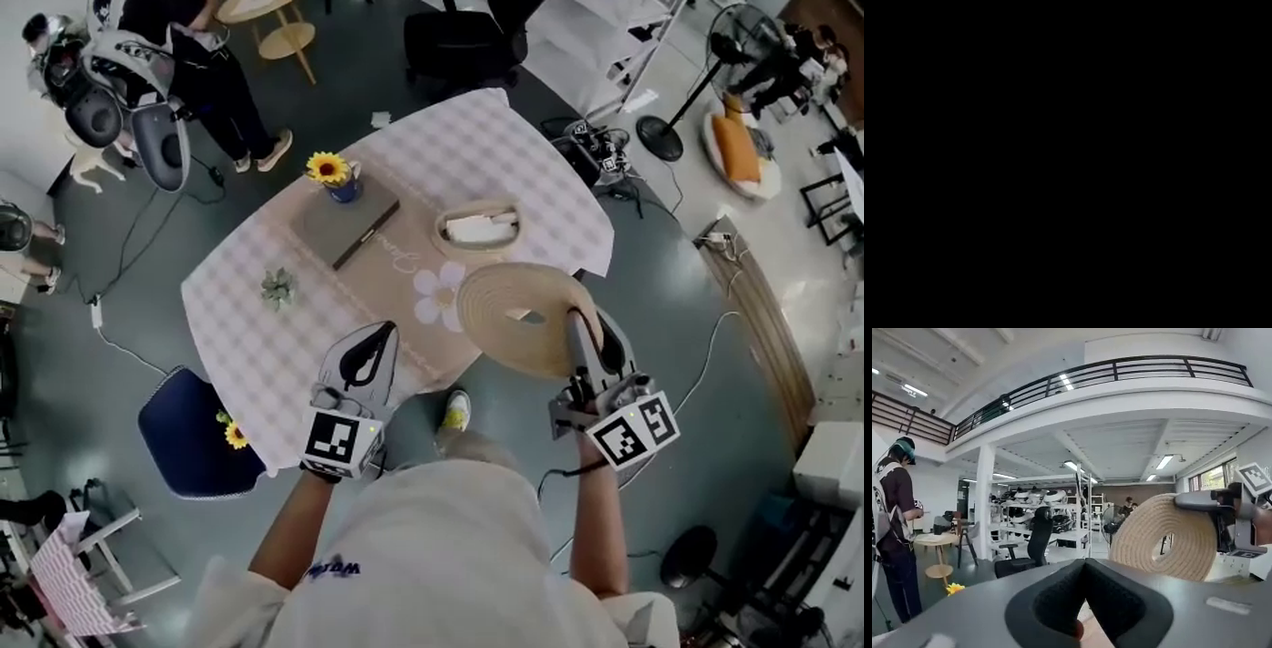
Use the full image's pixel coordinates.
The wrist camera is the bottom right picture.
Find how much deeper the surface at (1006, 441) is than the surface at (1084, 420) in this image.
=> 0.70m
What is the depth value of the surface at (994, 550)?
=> 2.95m
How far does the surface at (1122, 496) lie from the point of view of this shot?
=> 5.36m
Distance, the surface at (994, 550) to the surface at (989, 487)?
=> 1.56m
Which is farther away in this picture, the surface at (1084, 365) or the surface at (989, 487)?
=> the surface at (989, 487)
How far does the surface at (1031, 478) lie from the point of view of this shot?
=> 2.12m
